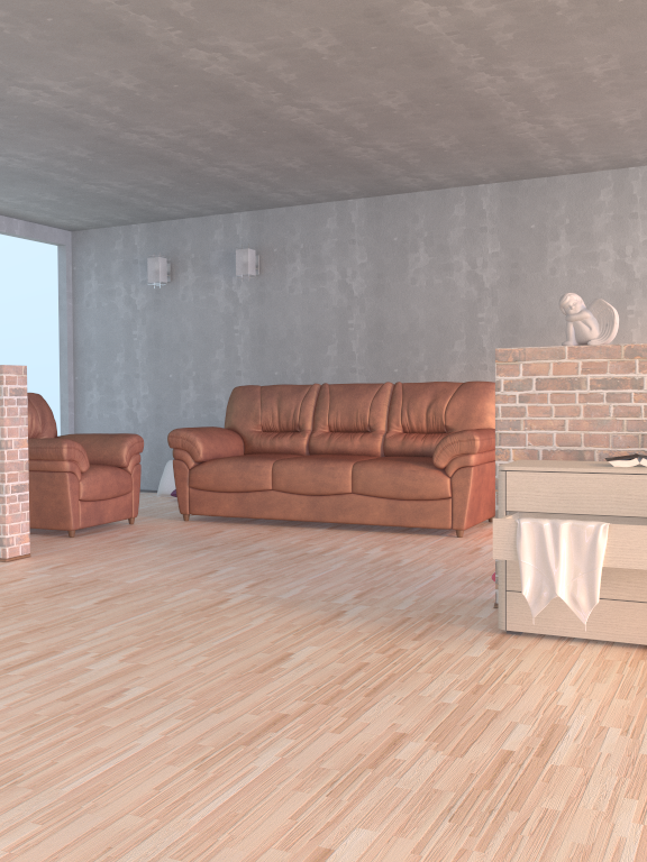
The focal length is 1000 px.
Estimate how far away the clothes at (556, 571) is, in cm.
330.0
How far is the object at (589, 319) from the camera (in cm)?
393.4
